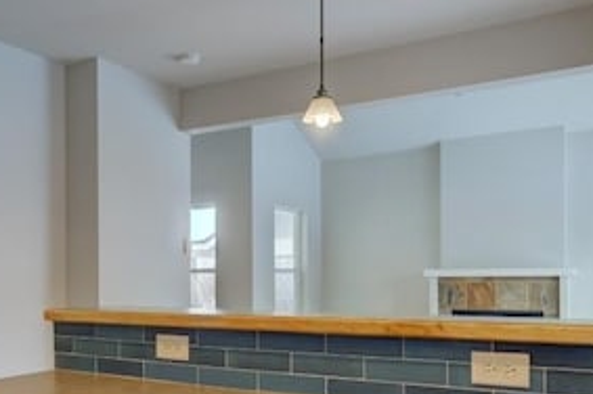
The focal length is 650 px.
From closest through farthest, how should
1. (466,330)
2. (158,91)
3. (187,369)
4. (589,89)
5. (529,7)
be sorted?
(466,330)
(187,369)
(529,7)
(158,91)
(589,89)

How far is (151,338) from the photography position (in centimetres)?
186

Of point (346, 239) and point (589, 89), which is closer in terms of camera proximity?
point (589, 89)

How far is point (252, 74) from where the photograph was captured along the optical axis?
4838 millimetres

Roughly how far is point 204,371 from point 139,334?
0.85ft

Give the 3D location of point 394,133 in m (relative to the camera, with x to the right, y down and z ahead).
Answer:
(1.00, -0.65, 7.33)

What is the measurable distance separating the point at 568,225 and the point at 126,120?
14.9ft

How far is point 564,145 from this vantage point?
22.6 ft

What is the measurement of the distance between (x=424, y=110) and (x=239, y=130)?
1850 mm

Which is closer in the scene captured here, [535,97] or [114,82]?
[114,82]

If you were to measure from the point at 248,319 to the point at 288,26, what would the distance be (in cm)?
260

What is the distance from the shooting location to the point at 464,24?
13.4 ft

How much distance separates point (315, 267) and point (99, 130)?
403 cm

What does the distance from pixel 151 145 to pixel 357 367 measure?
11.4ft

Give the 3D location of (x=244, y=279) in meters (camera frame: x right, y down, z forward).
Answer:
(-0.54, 0.84, 6.53)

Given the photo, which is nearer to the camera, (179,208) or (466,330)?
(466,330)

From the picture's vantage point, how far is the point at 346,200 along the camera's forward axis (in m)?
7.84

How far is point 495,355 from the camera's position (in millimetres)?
1464

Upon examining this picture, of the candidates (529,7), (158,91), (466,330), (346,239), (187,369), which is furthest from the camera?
(346,239)

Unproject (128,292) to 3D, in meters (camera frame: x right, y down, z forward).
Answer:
(-1.17, 0.66, 4.38)

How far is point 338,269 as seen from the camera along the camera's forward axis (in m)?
7.80

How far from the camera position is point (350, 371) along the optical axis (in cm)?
159

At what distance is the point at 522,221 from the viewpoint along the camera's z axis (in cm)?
690
